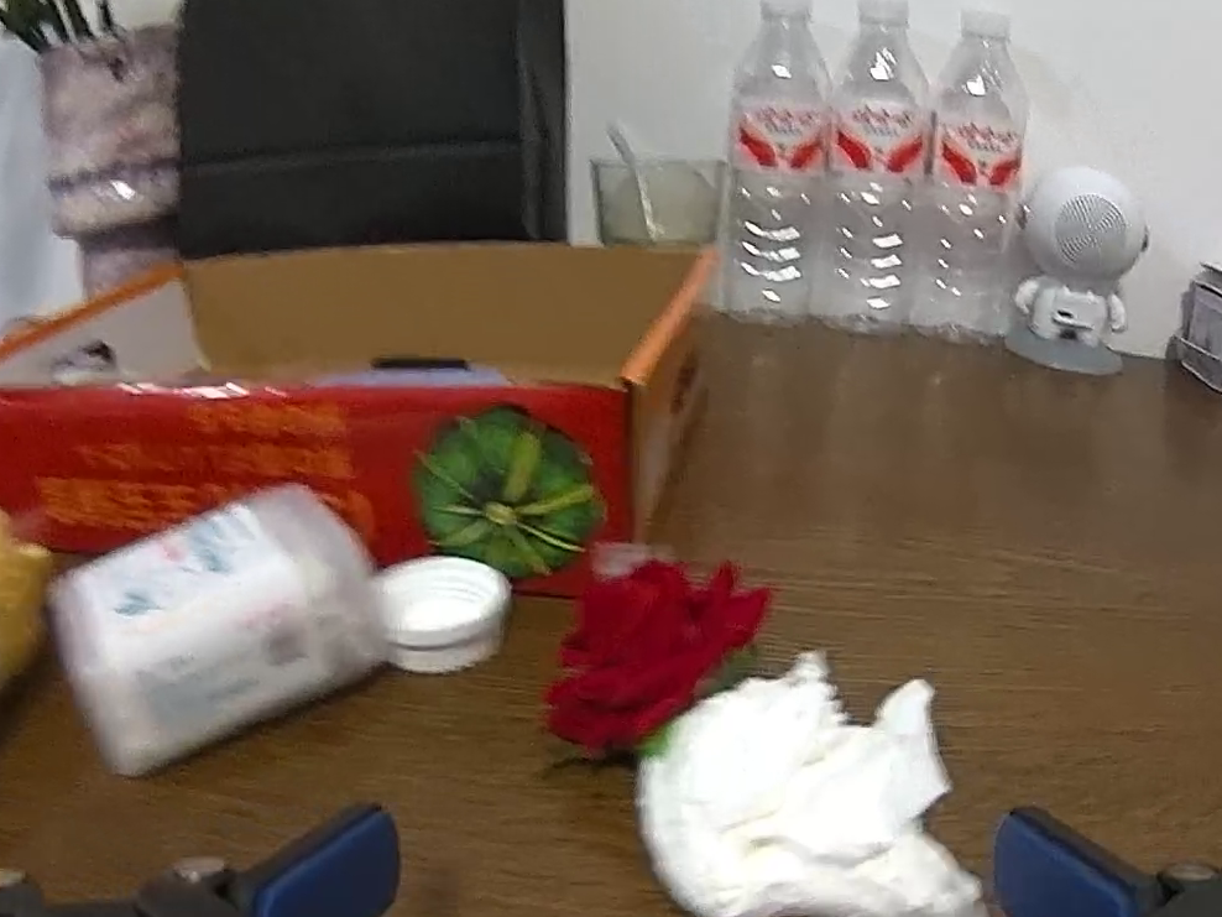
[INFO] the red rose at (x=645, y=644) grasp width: 0.05 m
